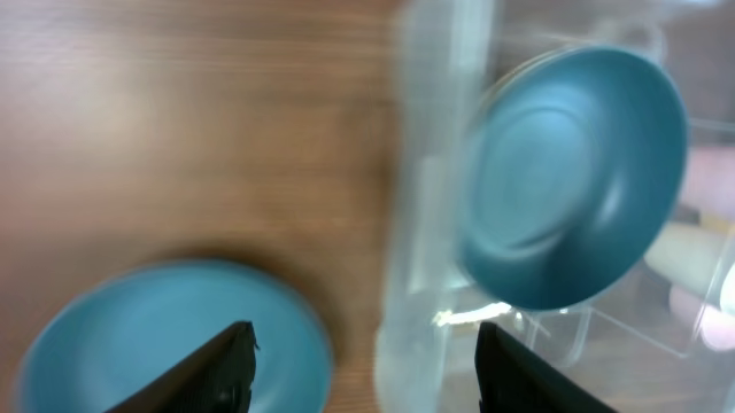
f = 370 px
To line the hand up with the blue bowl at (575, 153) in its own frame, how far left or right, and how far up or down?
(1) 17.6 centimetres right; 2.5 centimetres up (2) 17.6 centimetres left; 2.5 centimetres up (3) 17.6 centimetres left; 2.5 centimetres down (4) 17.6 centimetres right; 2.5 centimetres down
4
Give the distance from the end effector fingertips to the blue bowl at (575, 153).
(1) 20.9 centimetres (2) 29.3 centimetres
2
